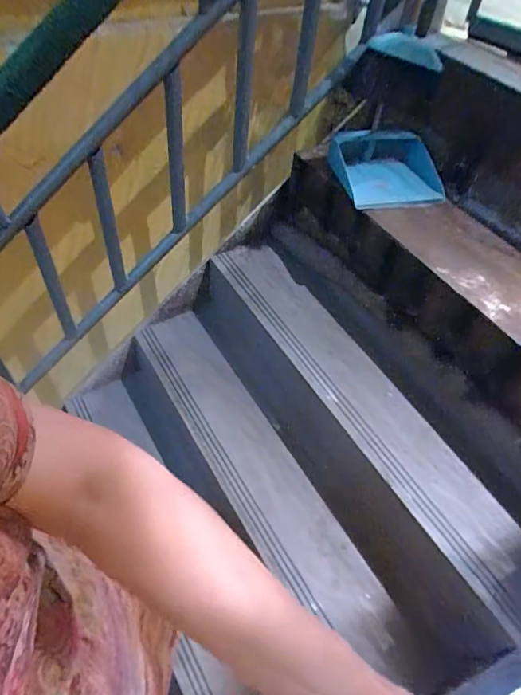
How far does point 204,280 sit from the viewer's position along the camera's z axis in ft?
4.38

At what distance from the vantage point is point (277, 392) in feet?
3.90

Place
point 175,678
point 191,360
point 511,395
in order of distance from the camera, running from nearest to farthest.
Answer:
1. point 511,395
2. point 175,678
3. point 191,360

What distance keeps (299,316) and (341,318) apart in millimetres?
113

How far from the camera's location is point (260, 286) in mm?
1289

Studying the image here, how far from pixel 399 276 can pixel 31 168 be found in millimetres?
877

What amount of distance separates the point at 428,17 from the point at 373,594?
5.298 ft

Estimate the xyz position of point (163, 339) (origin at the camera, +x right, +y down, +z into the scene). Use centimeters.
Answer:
(-28.2, -2.4, 133.0)

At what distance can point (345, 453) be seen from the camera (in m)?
1.11

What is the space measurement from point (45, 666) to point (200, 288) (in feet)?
3.69

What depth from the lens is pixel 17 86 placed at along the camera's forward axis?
80.5 centimetres

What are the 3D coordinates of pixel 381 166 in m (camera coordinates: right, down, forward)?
(0.293, -0.435, 1.100)

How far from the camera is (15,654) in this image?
244 mm

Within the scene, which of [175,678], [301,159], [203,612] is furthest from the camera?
[301,159]

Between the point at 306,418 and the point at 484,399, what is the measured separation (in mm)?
416

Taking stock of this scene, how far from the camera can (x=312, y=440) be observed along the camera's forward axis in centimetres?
114.6

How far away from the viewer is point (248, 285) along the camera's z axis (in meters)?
1.30

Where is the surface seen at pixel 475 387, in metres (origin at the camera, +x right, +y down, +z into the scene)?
(0.443, 0.083, 0.942)

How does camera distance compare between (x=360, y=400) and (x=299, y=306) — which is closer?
(x=360, y=400)

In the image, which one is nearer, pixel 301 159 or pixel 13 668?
pixel 13 668

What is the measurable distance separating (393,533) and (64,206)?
3.635ft

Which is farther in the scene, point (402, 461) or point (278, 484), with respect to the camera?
point (278, 484)

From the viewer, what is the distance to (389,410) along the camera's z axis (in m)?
1.03
